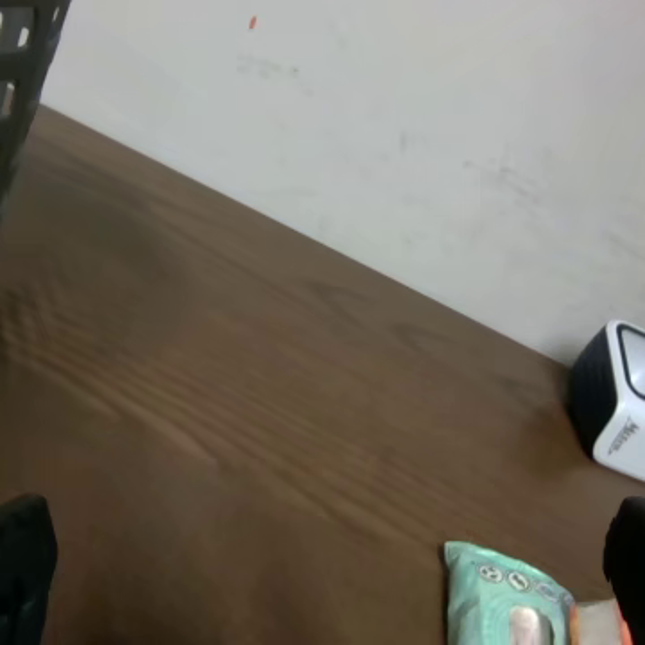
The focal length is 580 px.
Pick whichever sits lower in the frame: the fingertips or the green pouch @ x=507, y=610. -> The green pouch @ x=507, y=610
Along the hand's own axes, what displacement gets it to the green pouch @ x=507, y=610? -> 90 mm to the right; 180 mm down; 123 mm forward
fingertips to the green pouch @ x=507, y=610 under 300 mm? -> Yes
